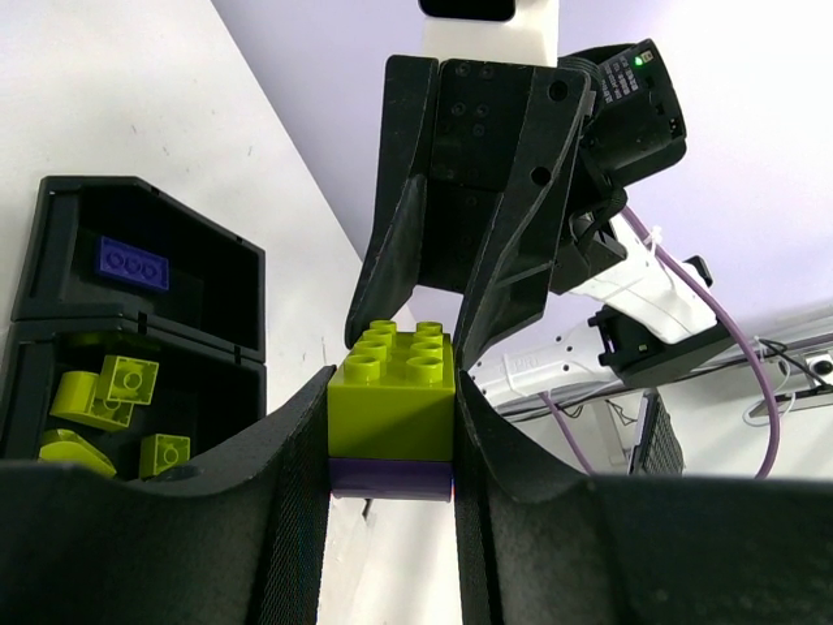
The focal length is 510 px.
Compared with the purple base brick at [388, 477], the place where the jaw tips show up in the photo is higher.
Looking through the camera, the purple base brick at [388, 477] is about 123 millimetres away.
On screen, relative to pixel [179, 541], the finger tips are higher.
